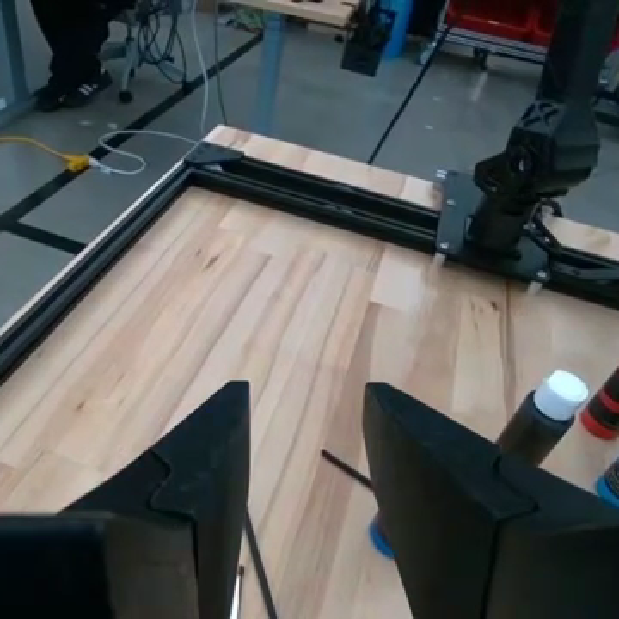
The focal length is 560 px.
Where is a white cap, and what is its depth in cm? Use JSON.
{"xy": [561, 394], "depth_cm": 36.3}
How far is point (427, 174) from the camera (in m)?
2.660
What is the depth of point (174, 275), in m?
0.554
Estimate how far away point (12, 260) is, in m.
1.831
